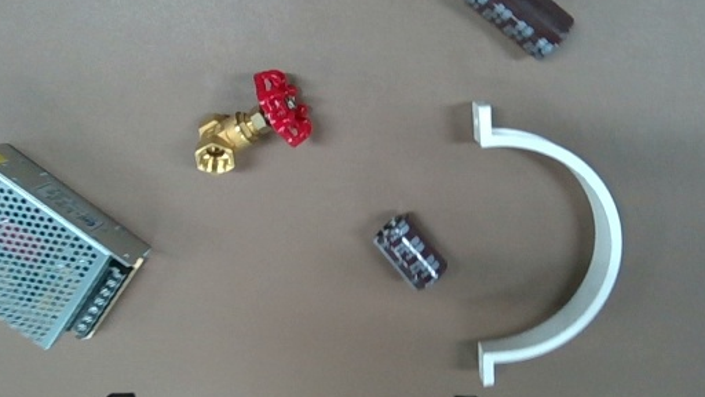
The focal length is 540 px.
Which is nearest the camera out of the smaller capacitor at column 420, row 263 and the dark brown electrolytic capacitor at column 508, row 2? The dark brown electrolytic capacitor.
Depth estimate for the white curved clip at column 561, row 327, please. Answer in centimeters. 37.1 centimeters.
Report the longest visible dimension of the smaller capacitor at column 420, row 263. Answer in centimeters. 5.1 centimeters.
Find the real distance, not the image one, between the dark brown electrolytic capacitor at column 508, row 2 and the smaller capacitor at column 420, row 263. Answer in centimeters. 16.9 centimeters.
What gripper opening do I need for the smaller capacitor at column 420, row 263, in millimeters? 27 millimeters.
